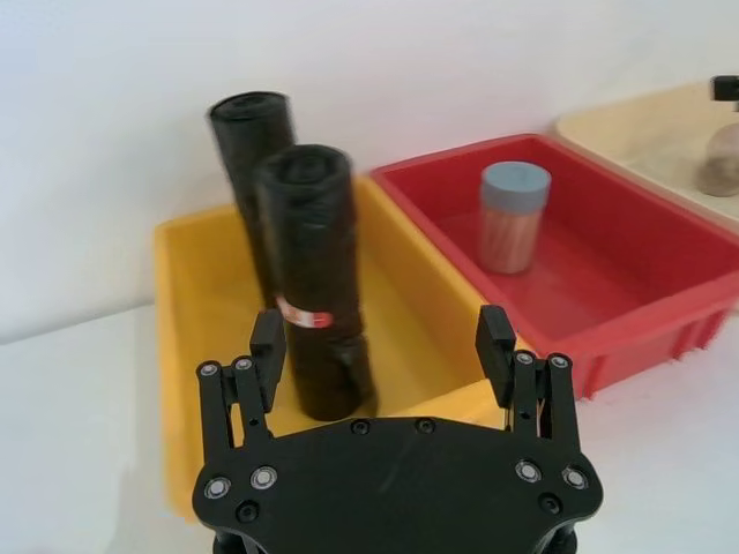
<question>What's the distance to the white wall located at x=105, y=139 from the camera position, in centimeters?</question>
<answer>30.8</answer>
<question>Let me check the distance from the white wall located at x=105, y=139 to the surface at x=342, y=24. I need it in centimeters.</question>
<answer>18.7</answer>
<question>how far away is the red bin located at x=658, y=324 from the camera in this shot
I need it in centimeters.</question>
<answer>24.0</answer>
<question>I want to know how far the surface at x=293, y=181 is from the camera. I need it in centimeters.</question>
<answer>19.3</answer>
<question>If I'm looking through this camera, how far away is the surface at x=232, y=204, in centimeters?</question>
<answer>36.8</answer>
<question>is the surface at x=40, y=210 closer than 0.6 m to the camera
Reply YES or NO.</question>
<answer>YES</answer>
